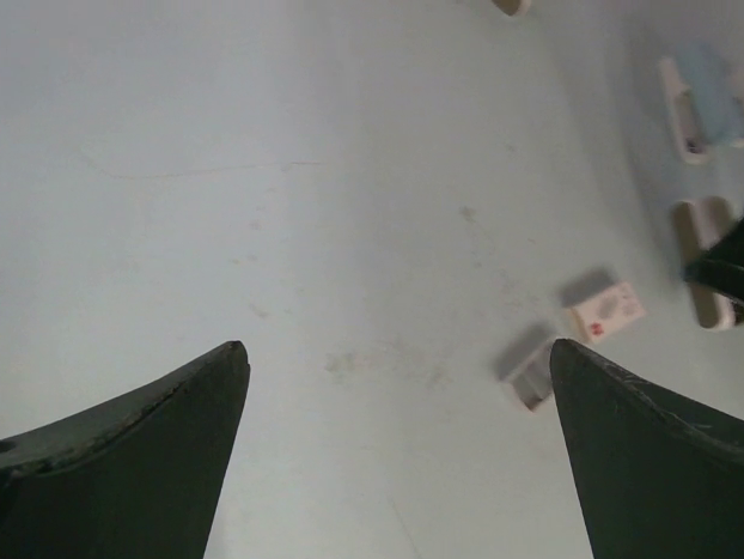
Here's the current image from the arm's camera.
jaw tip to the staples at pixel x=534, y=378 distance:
10.0 inches.
